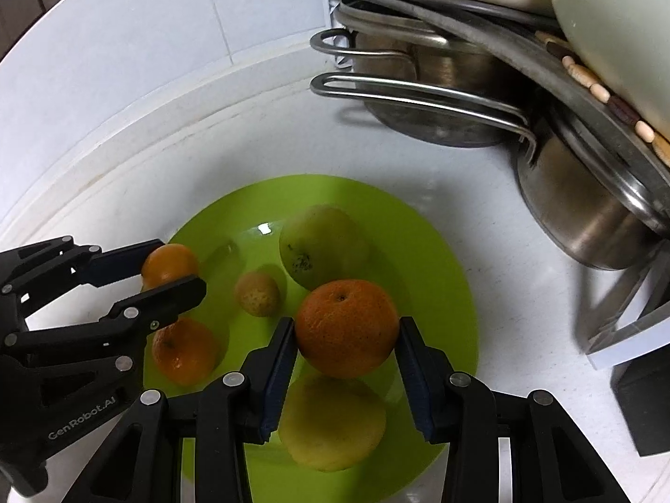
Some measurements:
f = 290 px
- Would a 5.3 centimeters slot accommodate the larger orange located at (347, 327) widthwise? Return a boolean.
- true
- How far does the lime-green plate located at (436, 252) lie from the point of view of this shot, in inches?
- 6.5 inches
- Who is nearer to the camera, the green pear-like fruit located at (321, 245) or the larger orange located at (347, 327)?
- the larger orange
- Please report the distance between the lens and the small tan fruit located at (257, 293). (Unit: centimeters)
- 15.5 centimeters
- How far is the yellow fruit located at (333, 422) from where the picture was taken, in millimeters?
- 99 millimeters
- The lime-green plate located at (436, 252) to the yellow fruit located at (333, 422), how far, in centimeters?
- 11.0 centimeters
